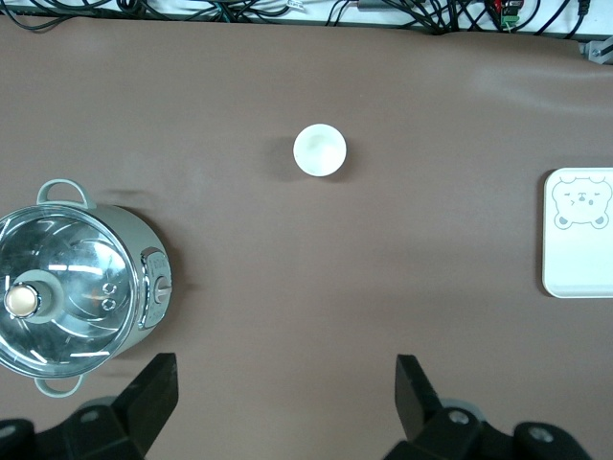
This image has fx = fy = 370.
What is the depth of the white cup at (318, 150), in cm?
56.9
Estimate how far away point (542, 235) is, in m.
0.634
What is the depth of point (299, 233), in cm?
63.7
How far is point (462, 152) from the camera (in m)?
0.630
